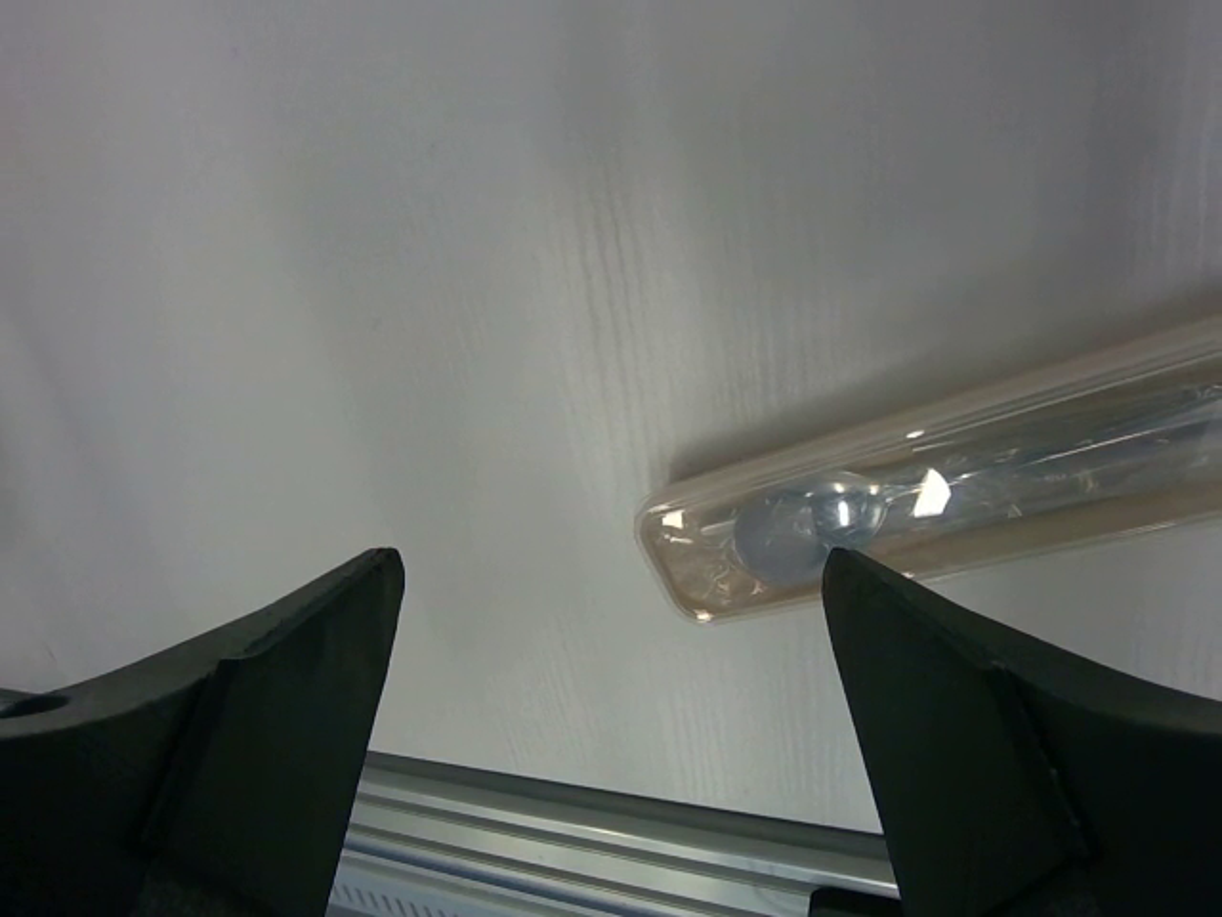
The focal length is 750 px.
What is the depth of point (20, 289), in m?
0.341
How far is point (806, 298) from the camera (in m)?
0.221
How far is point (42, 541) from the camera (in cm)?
43.1
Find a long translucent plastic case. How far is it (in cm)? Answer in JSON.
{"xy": [1100, 447], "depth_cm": 20.2}
